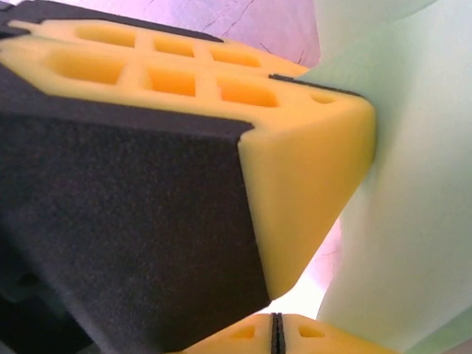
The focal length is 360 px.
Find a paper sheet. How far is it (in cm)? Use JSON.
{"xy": [461, 205], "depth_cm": 6.5}
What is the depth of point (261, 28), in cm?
9.9
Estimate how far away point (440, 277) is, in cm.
7.2
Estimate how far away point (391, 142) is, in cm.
7.2
